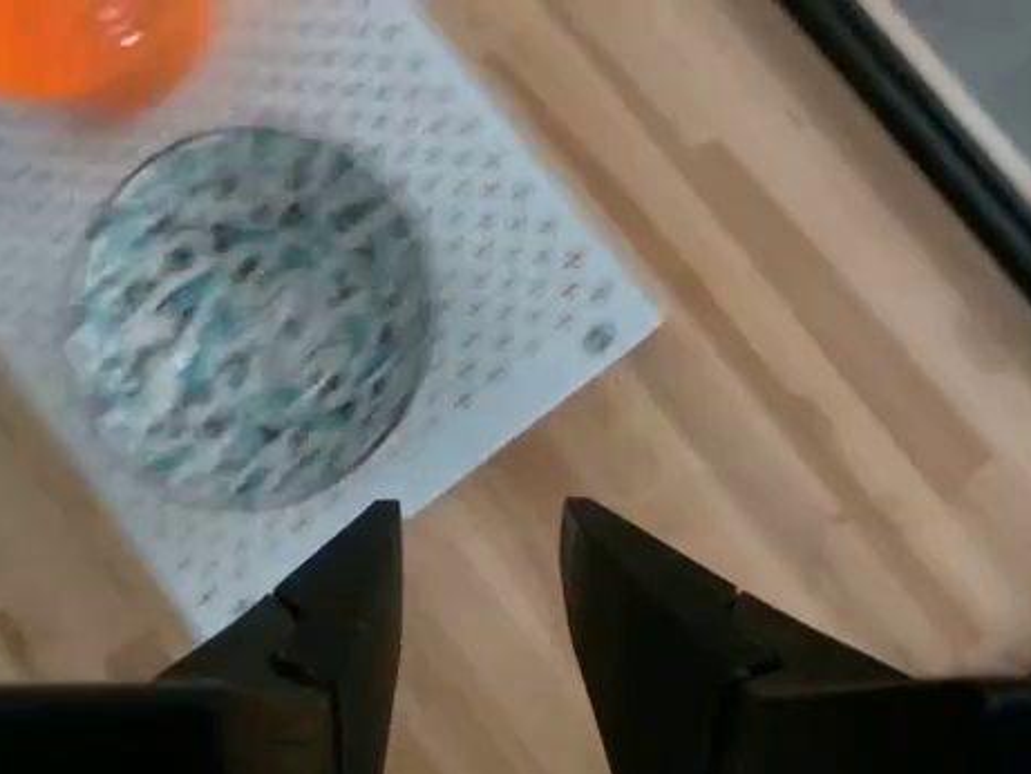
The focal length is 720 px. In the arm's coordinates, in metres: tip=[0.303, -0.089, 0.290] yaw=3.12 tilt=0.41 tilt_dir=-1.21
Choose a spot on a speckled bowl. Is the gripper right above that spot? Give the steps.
Speckled bowl: at (253, 316)
Where the gripper would land: (527, 450)
Gap right in the picture ≈ -0.102 m
Gap up in the picture ≈ 0.057 m
Picture right, in the arm's axes = (cos(yaw), sin(yaw)) = (cos(3.12), sin(3.12)) = (-1.000, 0.022)
Picture up, in the arm's axes = (-sin(yaw), cos(yaw)) = (-0.022, -1.000)
Move = gap right × picture right + gap up × picture up = -0.102 × (-1.000, 0.022) + 0.057 × (-0.022, -1.000) = (0.101, -0.059) m
New position = tip + move = (0.303, -0.089) + (0.101, -0.059) = (0.404, -0.148) m
Length of the move = √(0.101² + (-0.059)²) = 0.117 m
Lined up (within 0.02 m)? 0.117 ≥ 0.02, so no
